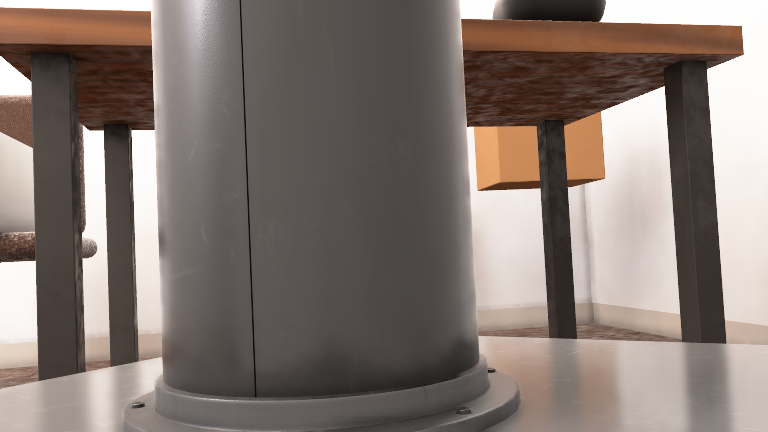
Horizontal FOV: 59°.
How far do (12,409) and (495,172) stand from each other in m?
1.97

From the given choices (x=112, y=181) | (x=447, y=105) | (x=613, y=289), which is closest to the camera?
(x=447, y=105)

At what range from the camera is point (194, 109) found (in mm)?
294

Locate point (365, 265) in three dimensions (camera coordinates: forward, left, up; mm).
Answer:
(281, 8, -20)

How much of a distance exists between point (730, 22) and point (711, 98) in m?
0.24

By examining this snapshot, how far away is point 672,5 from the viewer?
2.42 m

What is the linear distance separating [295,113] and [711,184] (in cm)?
104.8

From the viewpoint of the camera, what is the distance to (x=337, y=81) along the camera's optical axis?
28.2 centimetres

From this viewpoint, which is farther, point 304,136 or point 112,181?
point 112,181

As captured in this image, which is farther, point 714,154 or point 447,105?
point 714,154

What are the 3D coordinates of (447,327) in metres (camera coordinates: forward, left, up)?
(0.303, -0.028, -0.050)

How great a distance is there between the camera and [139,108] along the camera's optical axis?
131.6 centimetres

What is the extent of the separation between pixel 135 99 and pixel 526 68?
2.298 feet

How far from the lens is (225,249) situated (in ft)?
0.93

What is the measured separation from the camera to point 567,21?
1.07 metres

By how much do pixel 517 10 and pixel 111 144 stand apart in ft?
2.90

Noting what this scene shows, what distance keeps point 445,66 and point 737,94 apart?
212.7 centimetres

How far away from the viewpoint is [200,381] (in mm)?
290

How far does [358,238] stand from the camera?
281 millimetres

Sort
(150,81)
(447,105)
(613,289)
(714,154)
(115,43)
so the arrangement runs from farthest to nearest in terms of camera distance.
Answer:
1. (613,289)
2. (714,154)
3. (150,81)
4. (115,43)
5. (447,105)

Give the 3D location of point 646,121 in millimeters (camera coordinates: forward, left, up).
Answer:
(2598, -1002, 361)

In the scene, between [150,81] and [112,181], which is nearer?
[150,81]

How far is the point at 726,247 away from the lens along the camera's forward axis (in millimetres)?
2199
